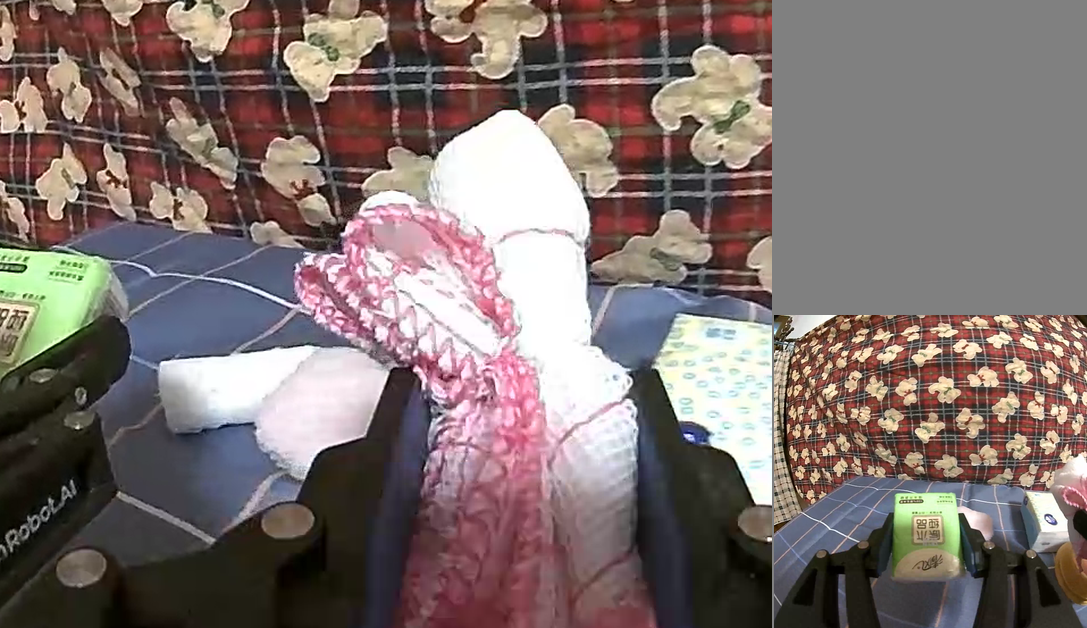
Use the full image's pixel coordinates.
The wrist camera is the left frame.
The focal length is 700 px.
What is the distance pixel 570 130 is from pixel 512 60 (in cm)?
5.3

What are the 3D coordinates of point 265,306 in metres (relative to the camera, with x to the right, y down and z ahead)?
(-0.077, -0.003, 0.448)

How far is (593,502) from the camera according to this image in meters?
0.097

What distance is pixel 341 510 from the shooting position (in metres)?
0.086

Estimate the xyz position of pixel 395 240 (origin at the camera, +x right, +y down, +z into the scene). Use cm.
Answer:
(0.2, -1.4, 13.3)

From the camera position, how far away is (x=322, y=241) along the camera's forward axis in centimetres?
53.3

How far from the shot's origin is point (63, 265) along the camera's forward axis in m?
0.200

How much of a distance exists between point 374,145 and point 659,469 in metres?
0.390

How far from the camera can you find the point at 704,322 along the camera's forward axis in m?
0.278

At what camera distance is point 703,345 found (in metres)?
0.261

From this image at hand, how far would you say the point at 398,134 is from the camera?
1.434ft

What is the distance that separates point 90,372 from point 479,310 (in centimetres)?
11.2

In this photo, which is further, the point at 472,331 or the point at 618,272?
the point at 618,272

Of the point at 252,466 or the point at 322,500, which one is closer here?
the point at 322,500

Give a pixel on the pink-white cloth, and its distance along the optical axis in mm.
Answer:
[511, 404], 108 mm

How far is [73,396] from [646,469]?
0.440ft

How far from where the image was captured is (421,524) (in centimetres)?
10.5

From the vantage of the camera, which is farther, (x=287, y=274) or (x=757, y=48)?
(x=287, y=274)
